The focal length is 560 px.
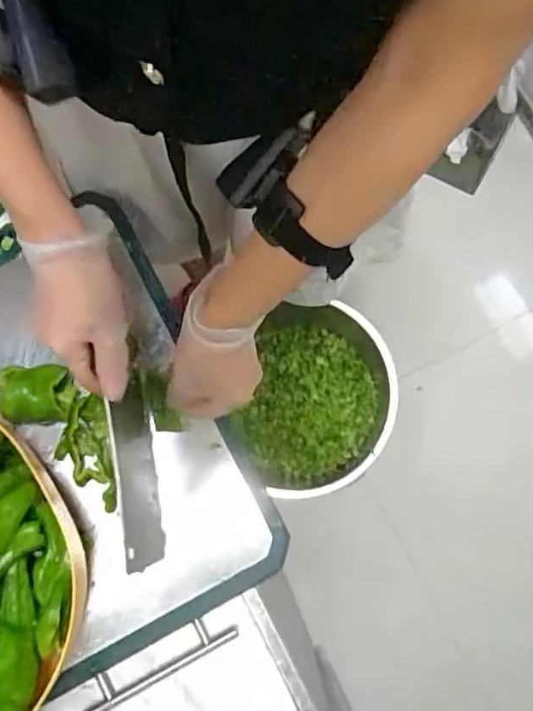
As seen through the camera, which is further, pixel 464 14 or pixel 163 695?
pixel 163 695

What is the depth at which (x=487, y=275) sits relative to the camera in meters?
1.67

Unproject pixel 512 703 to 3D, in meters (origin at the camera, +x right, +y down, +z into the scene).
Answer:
(0.554, 0.786, 1.256)

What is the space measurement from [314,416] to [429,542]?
809mm

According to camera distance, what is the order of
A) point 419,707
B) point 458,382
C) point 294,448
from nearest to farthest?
point 294,448
point 419,707
point 458,382

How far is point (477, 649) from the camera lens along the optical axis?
1.29 metres

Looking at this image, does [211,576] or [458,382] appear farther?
[458,382]

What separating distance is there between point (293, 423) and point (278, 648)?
12.53 inches

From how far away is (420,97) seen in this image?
27.9 centimetres

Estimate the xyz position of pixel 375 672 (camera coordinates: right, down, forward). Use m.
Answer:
(0.256, 0.744, 1.310)

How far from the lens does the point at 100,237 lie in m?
0.43

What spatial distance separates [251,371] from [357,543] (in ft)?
3.75

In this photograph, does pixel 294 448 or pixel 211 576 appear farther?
pixel 294 448

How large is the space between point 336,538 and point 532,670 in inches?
20.73

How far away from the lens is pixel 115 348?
428 mm

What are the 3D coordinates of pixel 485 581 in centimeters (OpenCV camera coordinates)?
(51.8, 53.4, 131.6)

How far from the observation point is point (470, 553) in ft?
4.44

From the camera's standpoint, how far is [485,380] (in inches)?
61.32

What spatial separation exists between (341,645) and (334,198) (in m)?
1.32

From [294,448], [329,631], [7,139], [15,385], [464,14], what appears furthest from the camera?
[329,631]

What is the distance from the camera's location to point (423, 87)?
0.905 ft

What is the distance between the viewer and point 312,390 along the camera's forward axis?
2.552ft

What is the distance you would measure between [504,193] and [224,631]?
158.0 cm
